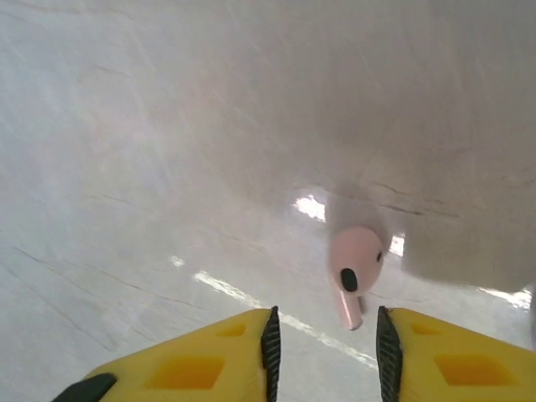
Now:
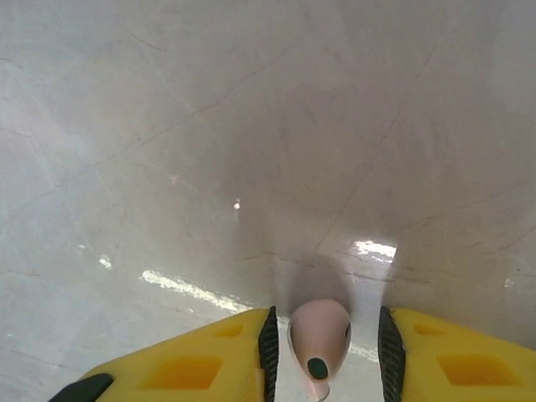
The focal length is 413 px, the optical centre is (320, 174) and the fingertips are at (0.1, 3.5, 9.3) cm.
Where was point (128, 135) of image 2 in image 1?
[205, 73]
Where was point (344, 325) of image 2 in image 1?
[376, 252]
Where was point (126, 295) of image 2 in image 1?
[192, 222]
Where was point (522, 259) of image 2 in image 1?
out of view
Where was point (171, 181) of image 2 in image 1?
[237, 115]
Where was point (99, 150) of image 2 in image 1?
[183, 87]
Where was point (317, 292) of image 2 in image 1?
[355, 221]
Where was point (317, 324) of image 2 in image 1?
[352, 246]
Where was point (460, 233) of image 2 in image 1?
[486, 167]
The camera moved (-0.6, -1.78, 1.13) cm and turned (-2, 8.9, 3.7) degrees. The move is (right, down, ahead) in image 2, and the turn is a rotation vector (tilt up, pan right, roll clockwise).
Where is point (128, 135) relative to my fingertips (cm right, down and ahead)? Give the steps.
Same point in image 1: (205, 73)
Lens distortion: small
Corrected for the turn = (205, 73) rotated by (2, -8.9, -3.7) degrees = (123, 61)
Shift in y = 61 - 135 = -74 px
Pixels from centre = 61 - 174 = -113 px
Depth = (focal length * move down - pixels from centre * move ahead) / shift = (413 * (-1.78) - (-113) * 1.13) / (-74) = (-735.14 - (-127.69)) / (-74) = -607.45 / (-74) = 8.2 cm
Right of the camera = (x - centre x) * depth / focal length = (128 - 320) * 8.2 / 413 = -3.8 cm
Down from the camera = (y - centre y) * depth / focal length = (135 - 174) * 8.2 / 413 = -0.8 cm
Offset = (right, down, depth) - fingertips = (-3.8, -0.8, 8.2) - (0.1, 3.5, 9.3) = (-3.9, -4.3, -1.1) cm
Between the fingers? no
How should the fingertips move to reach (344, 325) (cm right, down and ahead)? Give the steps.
Same point in image 1: (376, 252)
Lens distortion: small
Corrected for the turn = (376, 252) rotated by (2, -8.9, -3.7) degrees = (316, 235)
Shift in y = 235 - 325 = -90 px
Pixels from centre = 235 - 174 = 61 px
Depth = (focal length * move down - pixels from centre * move ahead) / shift = (413 * (-1.78) - 61 * 1.13) / (-90) = (-735.14 - 68.93) / (-90) = -804.07 / (-90) = 8.9 cm
Right of the camera = (x - centre x) * depth / focal length = (344 - 320) * 8.9 / 413 = 0.5 cm
Down from the camera = (y - centre y) * depth / focal length = (325 - 174) * 8.9 / 413 = 3.3 cm
Offset = (right, down, depth) - fingertips = (0.5, 3.3, 8.9) - (0.1, 3.5, 9.3) = (0.4, -0.2, -0.4) cm
Between the fingers? yes
